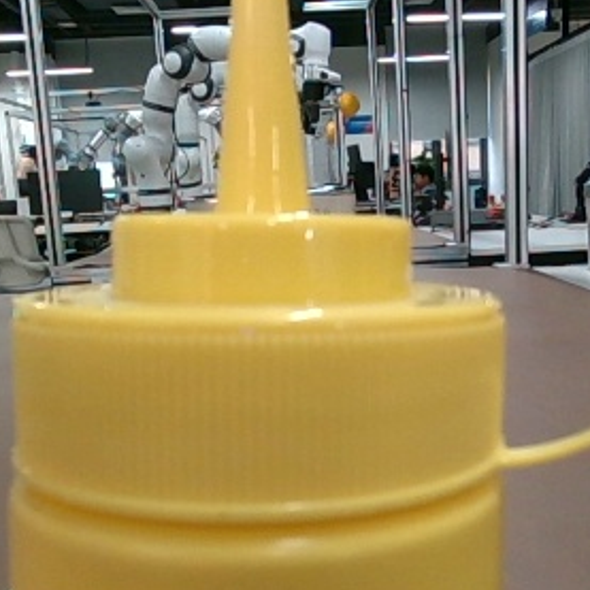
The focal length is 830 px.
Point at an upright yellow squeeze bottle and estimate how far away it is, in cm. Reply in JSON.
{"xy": [256, 535], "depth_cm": 8.1}
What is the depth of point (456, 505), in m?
0.091
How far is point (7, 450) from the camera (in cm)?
62.1
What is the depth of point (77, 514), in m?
0.086
